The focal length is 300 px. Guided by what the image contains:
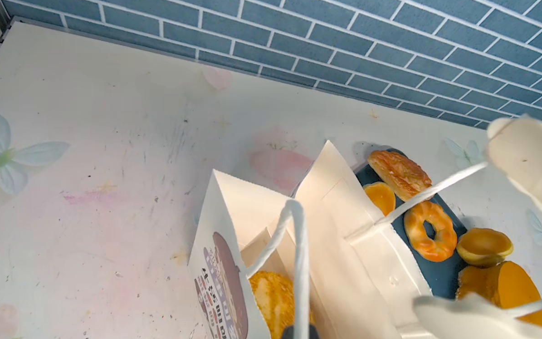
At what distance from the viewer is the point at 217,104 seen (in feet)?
1.857

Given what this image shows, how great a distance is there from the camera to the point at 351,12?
19.81 inches

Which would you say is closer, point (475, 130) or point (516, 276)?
point (516, 276)

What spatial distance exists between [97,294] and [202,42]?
1.309 feet

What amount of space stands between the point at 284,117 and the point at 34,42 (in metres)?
0.422

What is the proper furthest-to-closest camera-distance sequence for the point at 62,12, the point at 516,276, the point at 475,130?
the point at 475,130, the point at 62,12, the point at 516,276

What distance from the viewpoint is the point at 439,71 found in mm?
610

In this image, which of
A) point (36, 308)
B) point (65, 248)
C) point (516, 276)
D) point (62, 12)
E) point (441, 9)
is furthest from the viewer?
point (62, 12)

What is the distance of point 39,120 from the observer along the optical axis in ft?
1.545

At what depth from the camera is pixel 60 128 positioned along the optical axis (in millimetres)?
473

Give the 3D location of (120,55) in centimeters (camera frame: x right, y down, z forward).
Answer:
(-25.9, -18.6, 55.4)

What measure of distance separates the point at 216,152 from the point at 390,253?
0.368 metres

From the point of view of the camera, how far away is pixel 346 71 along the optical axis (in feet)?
2.009

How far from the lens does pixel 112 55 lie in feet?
1.803

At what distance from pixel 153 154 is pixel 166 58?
0.189m

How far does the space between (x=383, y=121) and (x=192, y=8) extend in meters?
0.430

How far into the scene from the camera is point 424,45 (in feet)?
1.821

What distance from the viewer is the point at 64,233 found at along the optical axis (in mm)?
413

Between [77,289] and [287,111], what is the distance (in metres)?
0.414

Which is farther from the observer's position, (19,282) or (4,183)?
(4,183)

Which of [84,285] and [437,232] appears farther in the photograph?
[437,232]

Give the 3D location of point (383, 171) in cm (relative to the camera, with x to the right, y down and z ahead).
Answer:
(20.3, 0.4, 52.8)

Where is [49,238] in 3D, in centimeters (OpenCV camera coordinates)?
(-27.0, 7.8, 40.6)
